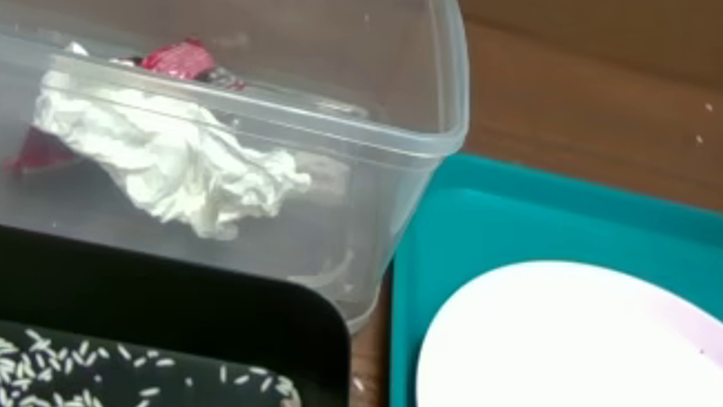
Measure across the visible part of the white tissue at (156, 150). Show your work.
Real size ≈ 9.3 cm
Edges: (42, 90), (276, 213)
Size in the image = √((276 - 42)² + (213 - 90)²) = 264 px
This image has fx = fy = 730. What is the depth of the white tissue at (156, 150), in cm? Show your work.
Depth = focal length × real size / size in the image = 730 × 9.3 / 264 = 25.7 cm
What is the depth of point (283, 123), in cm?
24.4
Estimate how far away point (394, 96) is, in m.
0.397
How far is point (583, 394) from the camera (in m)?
0.307
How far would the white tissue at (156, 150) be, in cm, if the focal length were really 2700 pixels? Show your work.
Depth = focal length × real size / size in the image = 2700 × 9.3 / 264 = 95.1 cm
